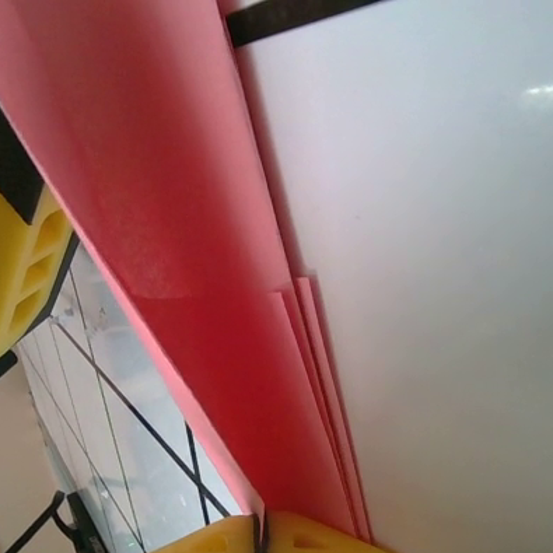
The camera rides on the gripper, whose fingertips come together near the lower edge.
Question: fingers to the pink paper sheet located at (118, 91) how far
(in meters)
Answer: 0.073 meters from the fingertips.

